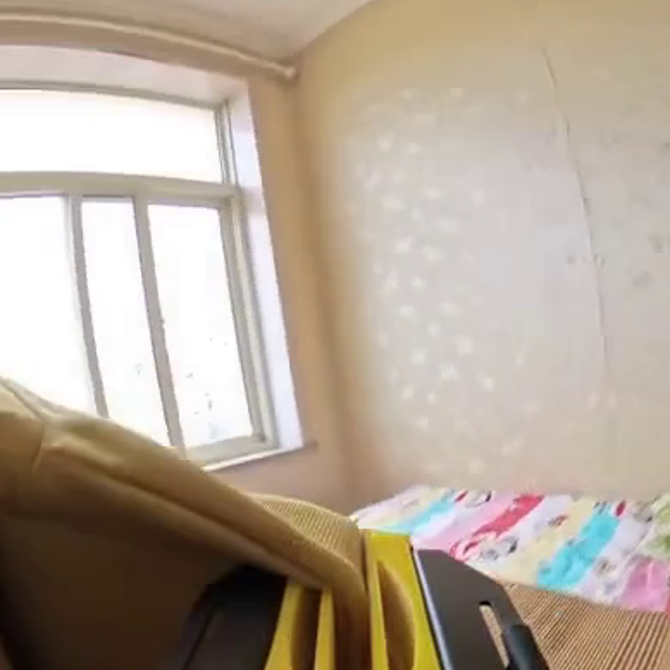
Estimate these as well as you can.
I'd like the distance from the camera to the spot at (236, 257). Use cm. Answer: Roughly 279.1 centimeters.
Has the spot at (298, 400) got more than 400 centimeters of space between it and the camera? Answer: nope
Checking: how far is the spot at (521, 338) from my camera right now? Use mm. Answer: 1989 millimeters from the camera.
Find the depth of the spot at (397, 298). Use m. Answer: About 2.468 meters from the camera.
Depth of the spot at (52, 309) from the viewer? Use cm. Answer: The spot at (52, 309) sits about 208.0 centimeters away.
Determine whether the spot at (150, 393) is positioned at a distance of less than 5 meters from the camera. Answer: yep
